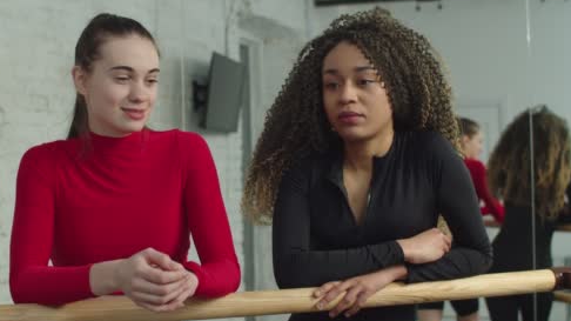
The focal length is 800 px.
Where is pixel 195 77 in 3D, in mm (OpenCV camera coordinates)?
(-398, -369, 3542)

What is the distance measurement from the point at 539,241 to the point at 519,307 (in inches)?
10.9

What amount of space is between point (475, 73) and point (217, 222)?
6.10ft

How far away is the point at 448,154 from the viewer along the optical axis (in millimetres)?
1592

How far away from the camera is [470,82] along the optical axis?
9.96 ft

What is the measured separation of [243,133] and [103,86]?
71.0 inches

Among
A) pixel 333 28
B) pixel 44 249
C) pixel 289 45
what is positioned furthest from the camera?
pixel 289 45

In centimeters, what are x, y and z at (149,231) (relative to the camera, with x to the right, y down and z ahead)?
(-25, 13, 148)

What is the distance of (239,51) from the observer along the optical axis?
130 inches

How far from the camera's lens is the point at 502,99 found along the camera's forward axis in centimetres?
308

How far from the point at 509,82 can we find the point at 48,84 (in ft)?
5.84

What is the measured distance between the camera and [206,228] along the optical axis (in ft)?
4.75

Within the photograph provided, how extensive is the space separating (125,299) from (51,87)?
6.32 feet

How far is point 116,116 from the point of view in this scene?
1.45 metres

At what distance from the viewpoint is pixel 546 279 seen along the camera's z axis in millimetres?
1611

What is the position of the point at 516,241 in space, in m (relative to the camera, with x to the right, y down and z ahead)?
(0.90, 0.32, 3.17)

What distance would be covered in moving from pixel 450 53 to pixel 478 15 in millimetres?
230

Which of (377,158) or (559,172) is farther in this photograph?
(559,172)

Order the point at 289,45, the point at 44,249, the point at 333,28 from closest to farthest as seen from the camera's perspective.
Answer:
the point at 44,249
the point at 333,28
the point at 289,45

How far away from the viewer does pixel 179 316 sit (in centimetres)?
137

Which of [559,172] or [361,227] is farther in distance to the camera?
[559,172]

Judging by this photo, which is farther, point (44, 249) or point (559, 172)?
point (559, 172)

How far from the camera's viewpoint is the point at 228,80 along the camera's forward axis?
11.0 ft
